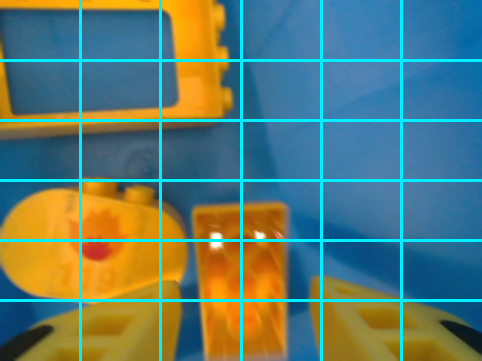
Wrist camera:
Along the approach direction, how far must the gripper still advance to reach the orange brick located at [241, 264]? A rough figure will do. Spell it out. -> two centimetres
